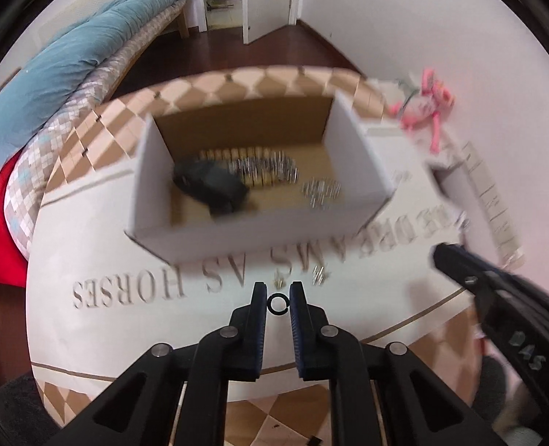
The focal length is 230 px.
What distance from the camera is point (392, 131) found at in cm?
27.1

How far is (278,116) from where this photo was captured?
20.3 cm

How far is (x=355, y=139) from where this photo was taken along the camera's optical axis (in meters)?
0.173

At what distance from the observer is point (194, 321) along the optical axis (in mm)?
164

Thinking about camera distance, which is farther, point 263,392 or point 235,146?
point 235,146

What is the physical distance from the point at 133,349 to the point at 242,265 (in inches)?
5.17

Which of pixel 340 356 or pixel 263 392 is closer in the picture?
pixel 340 356

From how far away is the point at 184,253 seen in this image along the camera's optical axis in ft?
0.532

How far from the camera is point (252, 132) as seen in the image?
21.6 centimetres

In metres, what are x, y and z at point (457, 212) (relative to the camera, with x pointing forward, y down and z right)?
(0.532, -0.039, 0.579)

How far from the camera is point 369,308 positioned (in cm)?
17.4

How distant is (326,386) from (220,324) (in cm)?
10.3

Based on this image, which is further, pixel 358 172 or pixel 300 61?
pixel 300 61

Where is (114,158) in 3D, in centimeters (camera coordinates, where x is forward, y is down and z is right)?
(23.2, -8.7, -21.1)

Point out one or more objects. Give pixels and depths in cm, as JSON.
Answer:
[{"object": "box", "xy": [187, 237], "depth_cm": 13.6}]

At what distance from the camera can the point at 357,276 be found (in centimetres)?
18.6

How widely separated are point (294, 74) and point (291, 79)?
0.063 ft

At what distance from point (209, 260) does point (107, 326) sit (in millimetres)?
127
